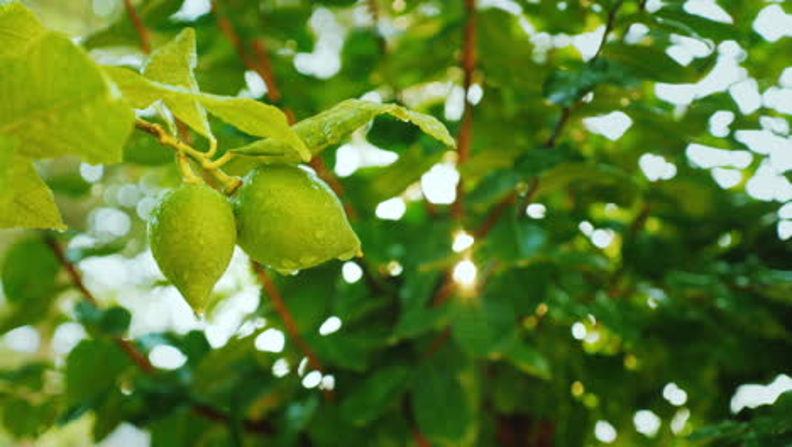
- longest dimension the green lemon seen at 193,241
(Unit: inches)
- About 2.5 in, I think.
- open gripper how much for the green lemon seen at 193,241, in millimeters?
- Looks like 41 mm.
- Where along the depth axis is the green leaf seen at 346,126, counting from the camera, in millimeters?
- The green leaf seen at 346,126 sits about 480 mm away.
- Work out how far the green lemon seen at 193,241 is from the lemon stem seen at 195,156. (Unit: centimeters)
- My estimate is 5.0 cm.
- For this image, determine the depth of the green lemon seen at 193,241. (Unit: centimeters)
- 49.5 cm.
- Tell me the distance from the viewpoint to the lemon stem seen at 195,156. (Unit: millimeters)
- 520 mm or so.
